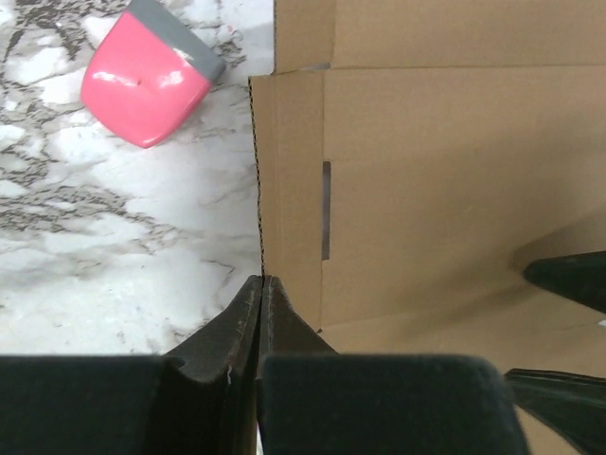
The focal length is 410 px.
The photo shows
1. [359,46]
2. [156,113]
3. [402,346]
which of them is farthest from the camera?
[402,346]

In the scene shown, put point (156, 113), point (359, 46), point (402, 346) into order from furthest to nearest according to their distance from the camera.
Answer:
point (402, 346) > point (359, 46) > point (156, 113)

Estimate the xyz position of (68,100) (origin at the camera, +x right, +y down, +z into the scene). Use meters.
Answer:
(-0.104, -0.056, 0.177)

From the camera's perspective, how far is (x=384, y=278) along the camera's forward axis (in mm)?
222

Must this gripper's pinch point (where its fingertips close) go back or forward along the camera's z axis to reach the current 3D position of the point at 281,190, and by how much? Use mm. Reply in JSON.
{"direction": "forward", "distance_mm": 46}

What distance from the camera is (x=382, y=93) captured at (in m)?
0.20

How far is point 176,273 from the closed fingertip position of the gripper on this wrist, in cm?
7.8

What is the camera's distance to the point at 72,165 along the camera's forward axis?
0.602 feet

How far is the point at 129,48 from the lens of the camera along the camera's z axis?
0.16 metres

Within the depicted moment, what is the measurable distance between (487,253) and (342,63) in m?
0.13

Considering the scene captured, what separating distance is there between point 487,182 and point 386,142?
0.207 ft

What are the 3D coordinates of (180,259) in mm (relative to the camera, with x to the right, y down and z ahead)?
(-62, 16, 206)

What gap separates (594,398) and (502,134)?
12.8 centimetres

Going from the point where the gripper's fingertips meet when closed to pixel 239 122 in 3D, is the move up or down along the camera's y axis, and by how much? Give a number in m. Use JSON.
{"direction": "up", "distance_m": 0.071}

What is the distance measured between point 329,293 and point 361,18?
13.2 centimetres

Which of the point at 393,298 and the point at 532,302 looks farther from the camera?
the point at 532,302

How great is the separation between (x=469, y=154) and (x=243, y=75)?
12.0 centimetres

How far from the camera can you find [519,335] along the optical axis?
0.839 feet

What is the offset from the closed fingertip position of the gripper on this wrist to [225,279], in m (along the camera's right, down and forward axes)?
(-0.026, 0.007, 0.066)

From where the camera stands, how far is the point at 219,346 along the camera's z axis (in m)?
0.08

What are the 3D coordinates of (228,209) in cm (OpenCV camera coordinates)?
(-3.7, -0.9, 20.5)

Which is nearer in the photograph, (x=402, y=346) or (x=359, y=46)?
(x=359, y=46)

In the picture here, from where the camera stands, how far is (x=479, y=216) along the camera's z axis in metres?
0.23

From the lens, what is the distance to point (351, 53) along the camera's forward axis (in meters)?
0.19

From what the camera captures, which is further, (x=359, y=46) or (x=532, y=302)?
(x=532, y=302)

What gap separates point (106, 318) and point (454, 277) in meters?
0.19

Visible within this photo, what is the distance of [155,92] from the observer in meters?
0.16
